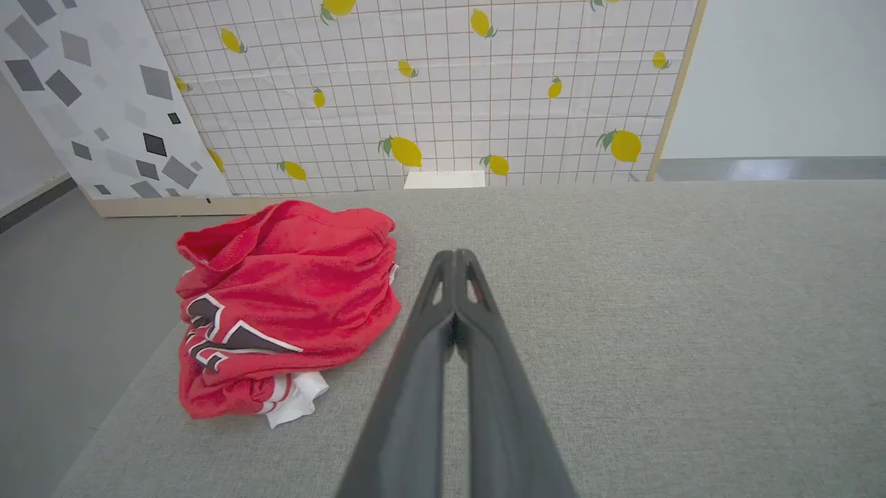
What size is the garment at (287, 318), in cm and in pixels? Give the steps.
Real span ≈ 14.4 cm
Edges: (281, 202), (292, 399)
Span in pixels = √((292 − 281)² + (399 − 202)²) = 197 px
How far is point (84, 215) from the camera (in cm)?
125.7
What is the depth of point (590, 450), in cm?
18.7
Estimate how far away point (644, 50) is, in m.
0.759
